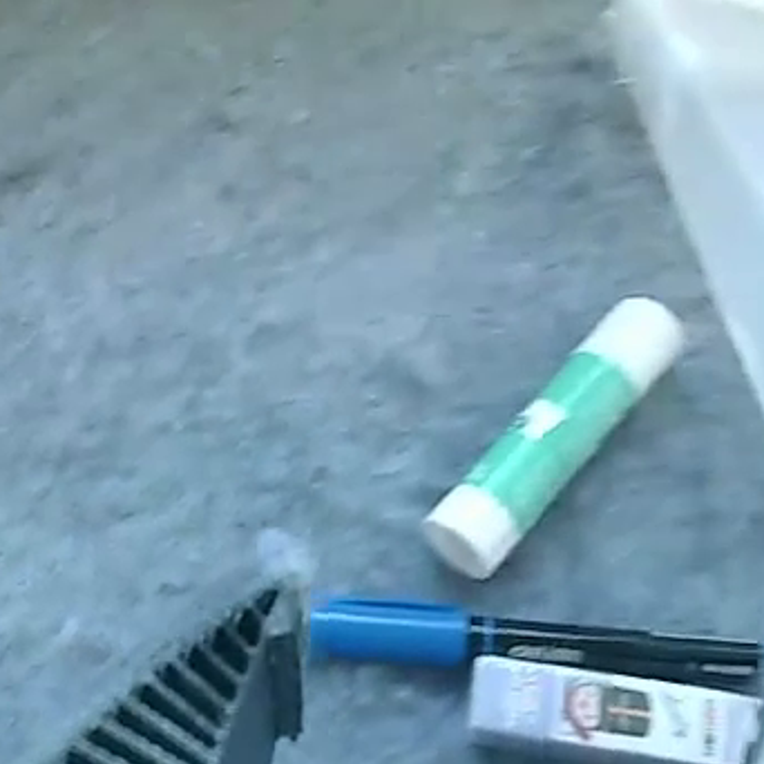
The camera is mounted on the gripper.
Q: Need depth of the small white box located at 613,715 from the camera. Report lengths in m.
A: 0.208 m
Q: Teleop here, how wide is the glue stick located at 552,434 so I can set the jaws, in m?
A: 0.019 m
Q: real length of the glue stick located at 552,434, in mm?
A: 86 mm
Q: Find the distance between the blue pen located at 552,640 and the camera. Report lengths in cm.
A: 22.4 cm
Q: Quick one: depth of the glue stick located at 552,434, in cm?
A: 23.8 cm
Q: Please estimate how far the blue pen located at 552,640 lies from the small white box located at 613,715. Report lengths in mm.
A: 22 mm
